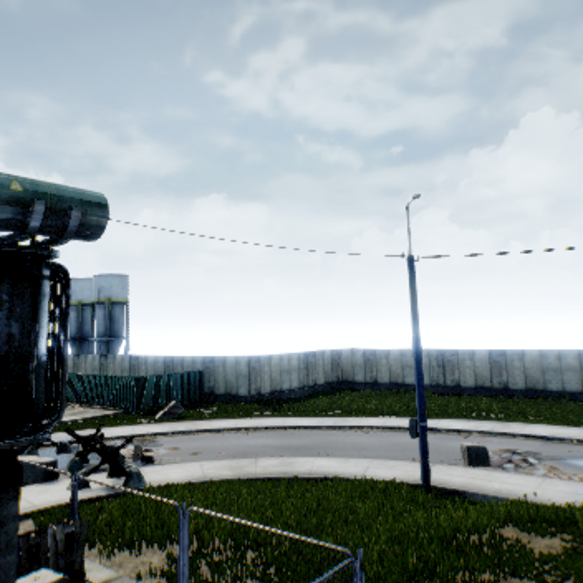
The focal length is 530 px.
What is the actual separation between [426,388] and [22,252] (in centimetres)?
4047

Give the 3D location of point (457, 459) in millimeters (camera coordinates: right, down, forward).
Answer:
(6884, 6889, 23028)

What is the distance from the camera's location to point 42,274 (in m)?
8.11

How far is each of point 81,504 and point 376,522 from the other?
30.7ft

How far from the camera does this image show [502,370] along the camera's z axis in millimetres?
40837

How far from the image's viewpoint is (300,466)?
71.1 feet

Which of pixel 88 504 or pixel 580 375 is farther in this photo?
pixel 580 375

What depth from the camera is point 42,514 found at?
56.4ft

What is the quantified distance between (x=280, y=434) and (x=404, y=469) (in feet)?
32.0

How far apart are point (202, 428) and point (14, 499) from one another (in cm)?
2343

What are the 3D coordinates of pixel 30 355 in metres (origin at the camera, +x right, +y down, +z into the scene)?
(-3.69, 0.88, 7.52)

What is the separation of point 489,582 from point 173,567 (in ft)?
23.4

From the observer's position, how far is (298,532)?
1417cm

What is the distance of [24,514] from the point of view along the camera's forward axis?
16.8 metres

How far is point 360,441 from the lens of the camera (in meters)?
27.1

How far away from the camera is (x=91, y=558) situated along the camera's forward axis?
13757 mm

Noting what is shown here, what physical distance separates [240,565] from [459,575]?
4.71 meters

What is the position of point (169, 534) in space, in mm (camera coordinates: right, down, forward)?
(-3204, 6261, 14451)

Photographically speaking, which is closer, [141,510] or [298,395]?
[141,510]

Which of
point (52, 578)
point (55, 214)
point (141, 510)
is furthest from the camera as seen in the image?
point (141, 510)

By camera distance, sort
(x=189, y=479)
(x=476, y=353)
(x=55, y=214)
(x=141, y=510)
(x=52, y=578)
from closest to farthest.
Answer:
1. (x=55, y=214)
2. (x=52, y=578)
3. (x=141, y=510)
4. (x=189, y=479)
5. (x=476, y=353)

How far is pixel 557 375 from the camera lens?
3855 cm

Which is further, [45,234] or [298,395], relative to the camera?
[298,395]
